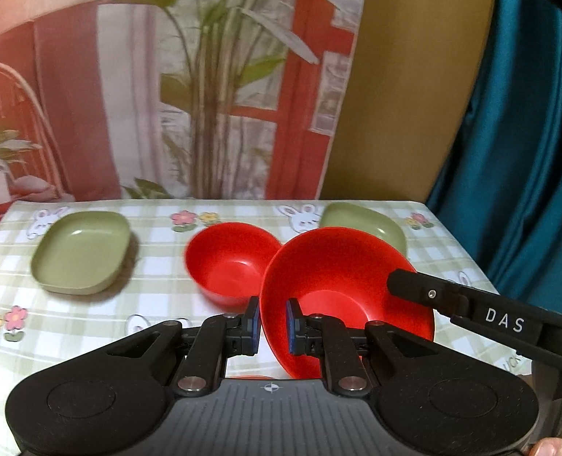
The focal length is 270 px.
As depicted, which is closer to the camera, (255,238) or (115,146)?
(255,238)

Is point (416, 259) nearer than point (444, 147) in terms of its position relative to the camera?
Yes

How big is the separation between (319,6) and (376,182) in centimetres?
39.9

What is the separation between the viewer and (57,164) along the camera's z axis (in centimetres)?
36.4

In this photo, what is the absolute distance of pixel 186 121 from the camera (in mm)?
396

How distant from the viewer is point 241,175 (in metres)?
0.50

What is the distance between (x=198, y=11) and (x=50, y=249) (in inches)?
15.52

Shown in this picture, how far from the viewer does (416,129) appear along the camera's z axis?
50.4 cm

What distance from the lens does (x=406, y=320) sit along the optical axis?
167 mm

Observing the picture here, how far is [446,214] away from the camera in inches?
22.95

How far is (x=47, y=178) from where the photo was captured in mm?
374

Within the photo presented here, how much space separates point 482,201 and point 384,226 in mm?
286

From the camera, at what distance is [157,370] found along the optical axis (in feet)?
0.21

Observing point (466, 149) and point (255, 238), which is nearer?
point (255, 238)

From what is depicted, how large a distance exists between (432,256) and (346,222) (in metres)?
0.18

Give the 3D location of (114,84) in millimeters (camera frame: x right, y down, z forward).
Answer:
(-247, -219, 310)

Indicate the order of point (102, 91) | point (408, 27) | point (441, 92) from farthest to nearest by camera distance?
1. point (441, 92)
2. point (408, 27)
3. point (102, 91)

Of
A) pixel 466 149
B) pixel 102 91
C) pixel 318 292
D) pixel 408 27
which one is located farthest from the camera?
pixel 466 149

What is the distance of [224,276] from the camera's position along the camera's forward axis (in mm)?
331

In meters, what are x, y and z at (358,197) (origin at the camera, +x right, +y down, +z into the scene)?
(0.180, -0.072, 0.612)

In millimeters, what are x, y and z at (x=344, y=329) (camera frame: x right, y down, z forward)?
(23, 36, 91)

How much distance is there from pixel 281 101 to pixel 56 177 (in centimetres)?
44.4

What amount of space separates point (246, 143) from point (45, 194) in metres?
0.43
